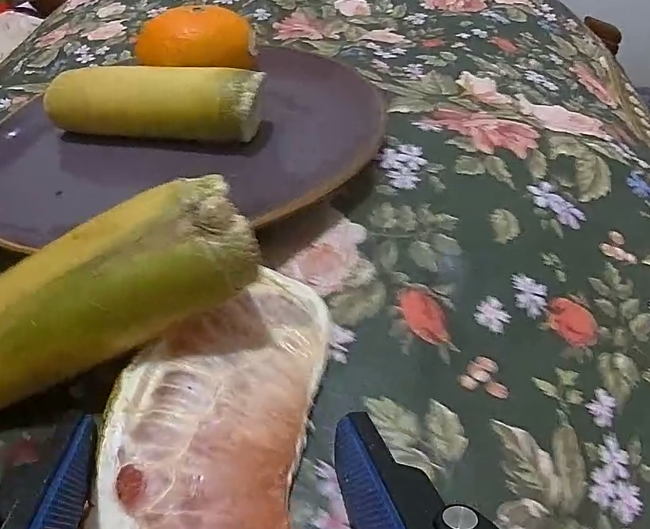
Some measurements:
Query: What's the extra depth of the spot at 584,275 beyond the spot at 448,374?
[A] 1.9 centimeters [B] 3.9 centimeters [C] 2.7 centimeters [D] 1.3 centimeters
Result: B
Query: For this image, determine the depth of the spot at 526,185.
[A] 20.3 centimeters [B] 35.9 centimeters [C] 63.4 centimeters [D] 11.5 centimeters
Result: A
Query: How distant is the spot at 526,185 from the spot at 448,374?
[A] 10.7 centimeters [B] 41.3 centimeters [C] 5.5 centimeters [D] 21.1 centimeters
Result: A
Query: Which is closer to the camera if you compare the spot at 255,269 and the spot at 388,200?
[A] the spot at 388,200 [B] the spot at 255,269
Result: B
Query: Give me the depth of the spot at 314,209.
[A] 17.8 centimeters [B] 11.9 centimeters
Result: A
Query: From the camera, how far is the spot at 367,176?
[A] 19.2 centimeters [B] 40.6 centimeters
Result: A
